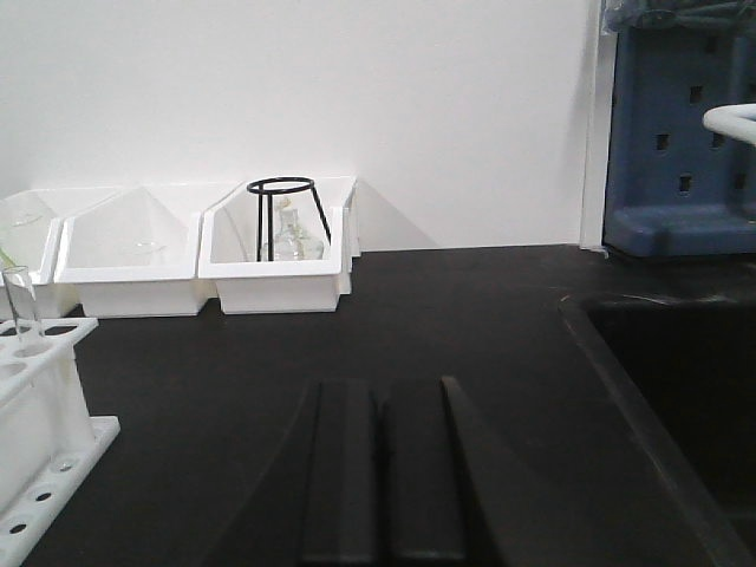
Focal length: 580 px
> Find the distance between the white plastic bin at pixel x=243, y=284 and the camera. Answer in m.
0.644 m or so.
